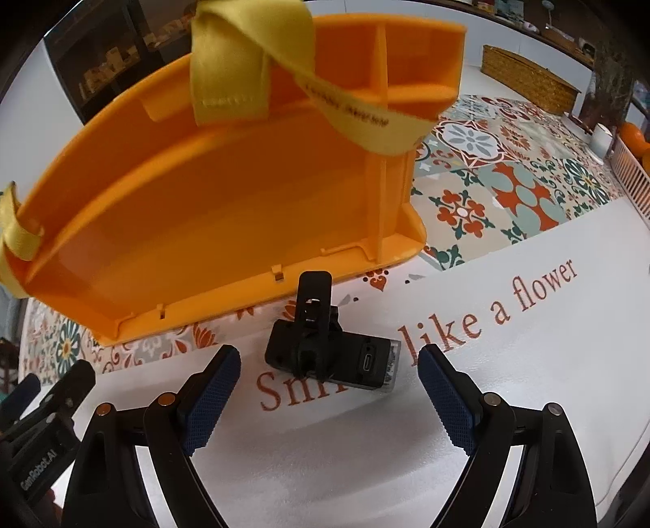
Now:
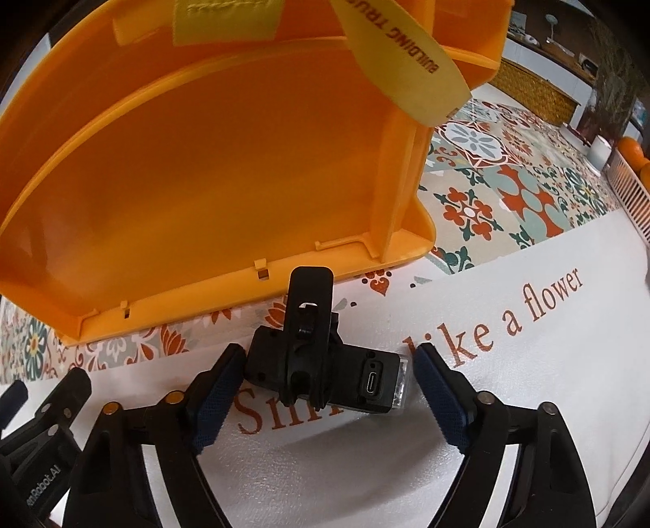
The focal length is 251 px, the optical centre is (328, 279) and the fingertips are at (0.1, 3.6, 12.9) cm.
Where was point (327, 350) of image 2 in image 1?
[327, 338]
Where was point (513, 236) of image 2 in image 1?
[504, 232]
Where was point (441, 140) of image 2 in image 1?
[438, 143]
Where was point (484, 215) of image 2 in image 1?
[476, 213]
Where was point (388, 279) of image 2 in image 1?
[385, 277]
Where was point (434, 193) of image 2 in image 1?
[429, 196]
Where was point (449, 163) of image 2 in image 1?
[444, 166]
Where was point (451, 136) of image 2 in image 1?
[448, 137]
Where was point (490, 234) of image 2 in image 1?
[481, 232]
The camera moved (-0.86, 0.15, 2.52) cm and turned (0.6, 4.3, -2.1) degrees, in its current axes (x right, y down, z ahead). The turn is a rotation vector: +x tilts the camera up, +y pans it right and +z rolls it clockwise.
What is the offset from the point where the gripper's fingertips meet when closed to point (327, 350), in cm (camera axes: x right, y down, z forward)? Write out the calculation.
Match in image 1: (327, 338)
Lens distortion: small
Without the rotation = (327, 338) rotated by (-0.6, -4.3, 2.1) degrees = (306, 341)
Parallax in x = 306 − 327 = -21 px
Pixels from centre = 306 − 328 = -22 px
Depth = (focal length × move right − pixels from centre × move ahead) ÷ parallax = (251 × (-0.86) − (-22) × 2.52) ÷ (-21) = (-215.86 − (-55.44)) ÷ (-21) = -160.42 ÷ (-21) = 7.6 cm
Right of the camera = (x − centre x) × depth ÷ focal length = (327 − 328) × 7.6 ÷ 251 = 0.0 cm
Down from the camera = (y − centre y) × depth ÷ focal length = (350 − 279) × 7.6 ÷ 251 = 2.1 cm
Offset = (right, down, depth) − fingertips = (0.0, 2.1, 7.6) − (0.1, 3.6, 12.9) = (-0.1, -1.5, -5.3) cm
Between the fingers? no
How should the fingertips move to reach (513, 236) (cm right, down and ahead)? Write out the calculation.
Match in image 1: (504, 232)
Lens distortion: too large to triangulate
Depth by eye ≈ 15.4 cm
Right of the camera ≈ 14.3 cm
Down from the camera ≈ -3.4 cm
Offset = (right, down, depth) − fingertips = (14.3, -3.4, 15.4) − (0.1, 3.6, 12.9) = (14.2, -7.0, 2.5) cm
Between the fingers? no
